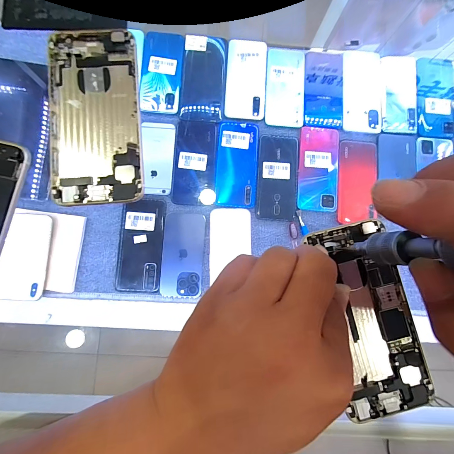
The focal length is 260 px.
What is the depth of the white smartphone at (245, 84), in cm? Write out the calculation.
Edges: (248, 40), (244, 119)
Real span across the line of sight ≈ 15.3 cm
Span in pixels = √((248 − 244)² + (119 − 40)²) = 79 px
Distance from the camera = focal length × real span ÷ span in pixels = 260 × 15.3 ÷ 79 = 50.4 cm
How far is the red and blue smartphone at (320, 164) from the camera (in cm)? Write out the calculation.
Edges: (319, 127), (316, 211)
Real span across the line of sight ≈ 15.6 cm
Span in pixels = √((319 − 316)² + (211 − 127)²) = 84 px
Distance from the camera = focal length × real span ÷ span in pixels = 260 × 15.6 ÷ 84 = 48.3 cm
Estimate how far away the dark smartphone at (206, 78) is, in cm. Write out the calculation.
Edges: (206, 37), (198, 120)
Real span across the line of sight ≈ 16.1 cm
Span in pixels = √((206 − 198)² + (120 − 37)²) = 83 px
Distance from the camera = focal length × real span ÷ span in pixels = 260 × 16.1 ÷ 83 = 50.4 cm
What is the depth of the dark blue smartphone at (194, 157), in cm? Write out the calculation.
Edges: (197, 120), (192, 205)
Real span across the line of sight ≈ 15.6 cm
Span in pixels = √((197 − 192)² + (205 − 120)²) = 85 px
Distance from the camera = focal length × real span ÷ span in pixels = 260 × 15.6 ÷ 85 = 47.7 cm
